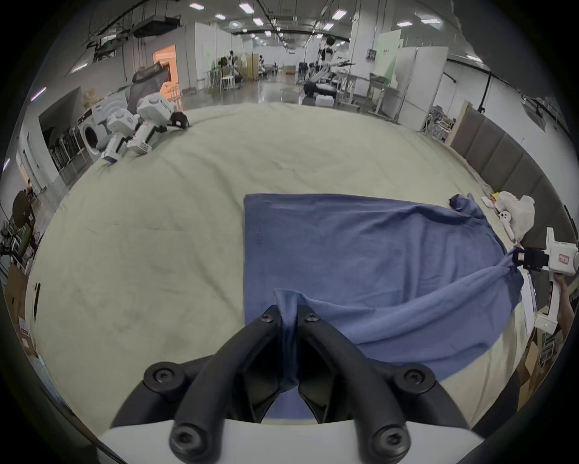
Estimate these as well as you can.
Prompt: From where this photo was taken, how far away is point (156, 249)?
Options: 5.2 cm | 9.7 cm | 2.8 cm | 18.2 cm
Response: 18.2 cm

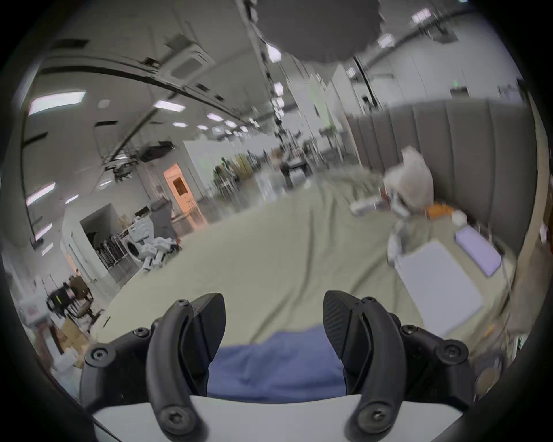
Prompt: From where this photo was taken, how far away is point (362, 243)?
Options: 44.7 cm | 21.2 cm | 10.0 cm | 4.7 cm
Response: 44.7 cm

